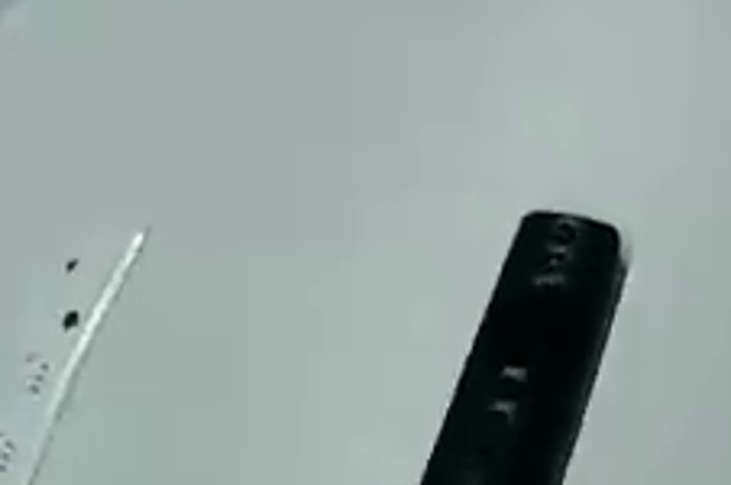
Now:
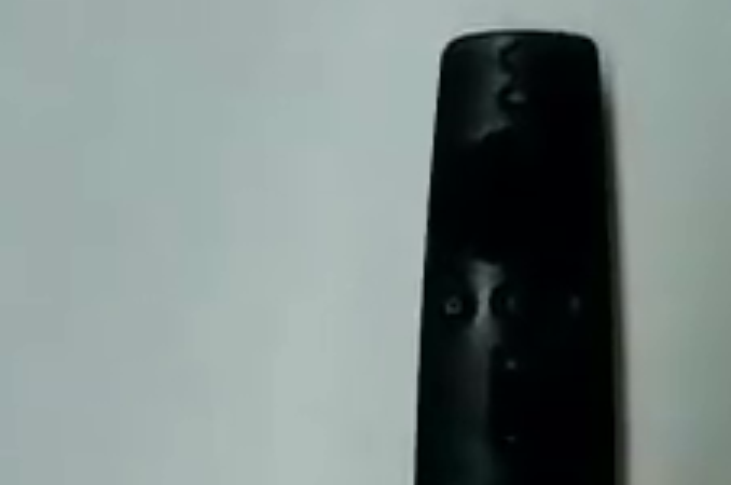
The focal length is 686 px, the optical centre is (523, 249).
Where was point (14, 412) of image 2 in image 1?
[280, 431]
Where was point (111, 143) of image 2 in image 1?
[376, 248]
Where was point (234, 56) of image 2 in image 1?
[475, 198]
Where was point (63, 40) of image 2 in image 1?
[327, 155]
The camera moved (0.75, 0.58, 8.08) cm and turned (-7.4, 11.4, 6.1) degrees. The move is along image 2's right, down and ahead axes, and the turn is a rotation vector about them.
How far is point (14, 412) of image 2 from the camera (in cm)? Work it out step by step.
Match in image 1: (280, 431)
Lens distortion: too large to triangulate
Estimated depth: about 14.5 cm
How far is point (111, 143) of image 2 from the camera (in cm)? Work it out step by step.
Match in image 1: (376, 248)
Lens distortion: too large to triangulate
Estimated depth: about 17.4 cm
